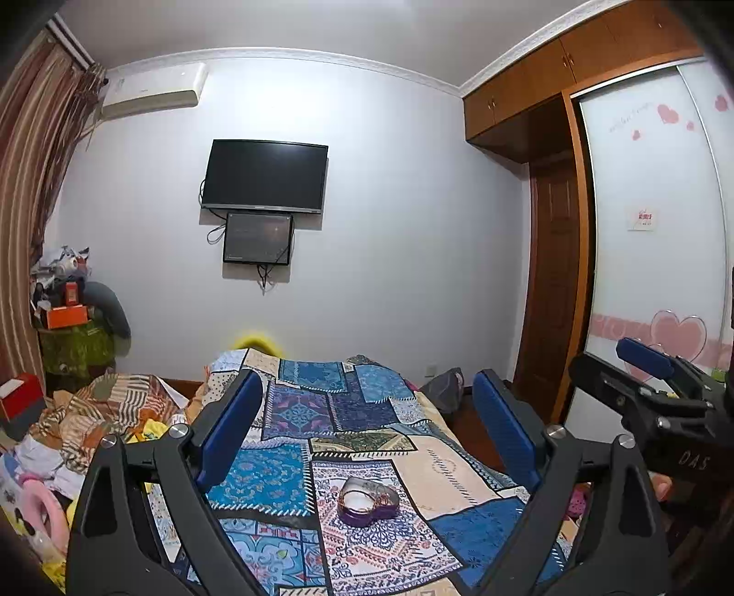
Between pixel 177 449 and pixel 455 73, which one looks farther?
pixel 455 73

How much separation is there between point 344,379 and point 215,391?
0.48m

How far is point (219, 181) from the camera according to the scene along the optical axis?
1377mm

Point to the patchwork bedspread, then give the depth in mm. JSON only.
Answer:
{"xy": [303, 413], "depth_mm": 774}

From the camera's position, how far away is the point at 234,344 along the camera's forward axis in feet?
5.20

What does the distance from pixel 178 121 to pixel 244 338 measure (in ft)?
5.05

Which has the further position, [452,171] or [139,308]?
[452,171]

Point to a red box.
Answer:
(19, 394)

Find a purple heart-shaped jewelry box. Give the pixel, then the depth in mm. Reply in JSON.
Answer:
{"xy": [367, 501], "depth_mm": 372}

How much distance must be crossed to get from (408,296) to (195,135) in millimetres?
1808

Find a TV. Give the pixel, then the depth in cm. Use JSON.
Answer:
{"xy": [266, 177], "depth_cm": 146.2}

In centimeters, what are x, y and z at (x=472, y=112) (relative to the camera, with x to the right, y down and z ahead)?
(82.5, -143.8, 176.2)

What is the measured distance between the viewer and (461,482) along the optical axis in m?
0.45

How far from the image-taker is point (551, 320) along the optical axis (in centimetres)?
184.1

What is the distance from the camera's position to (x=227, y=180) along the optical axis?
1.39m

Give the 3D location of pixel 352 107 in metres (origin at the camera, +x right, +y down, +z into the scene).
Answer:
(-0.104, -1.285, 1.622)

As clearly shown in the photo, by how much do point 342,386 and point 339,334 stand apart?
787mm

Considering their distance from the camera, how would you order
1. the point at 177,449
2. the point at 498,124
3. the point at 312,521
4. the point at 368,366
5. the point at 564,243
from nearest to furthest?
the point at 177,449 → the point at 312,521 → the point at 368,366 → the point at 498,124 → the point at 564,243

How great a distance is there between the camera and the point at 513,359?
2.23 meters

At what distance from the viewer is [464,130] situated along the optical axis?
6.206 feet

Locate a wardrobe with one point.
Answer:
[656, 229]

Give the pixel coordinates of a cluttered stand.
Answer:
(74,330)

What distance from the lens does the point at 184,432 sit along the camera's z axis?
0.233ft
